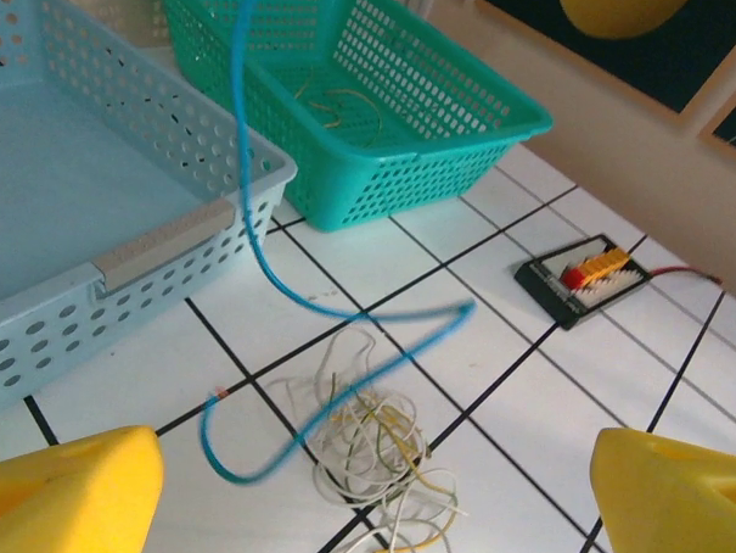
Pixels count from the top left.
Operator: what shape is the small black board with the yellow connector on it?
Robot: It's a flat rectangle.
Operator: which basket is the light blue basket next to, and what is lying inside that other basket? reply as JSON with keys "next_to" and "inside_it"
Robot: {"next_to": "teal-green basket", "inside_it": "thin yellowish wire"}
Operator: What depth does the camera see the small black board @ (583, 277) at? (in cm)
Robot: 42.1 cm
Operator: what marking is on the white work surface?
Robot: It has a grid of dark lines, like tile joints.
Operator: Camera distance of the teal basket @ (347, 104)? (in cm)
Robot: 55.6 cm
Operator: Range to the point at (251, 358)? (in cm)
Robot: 29.9 cm
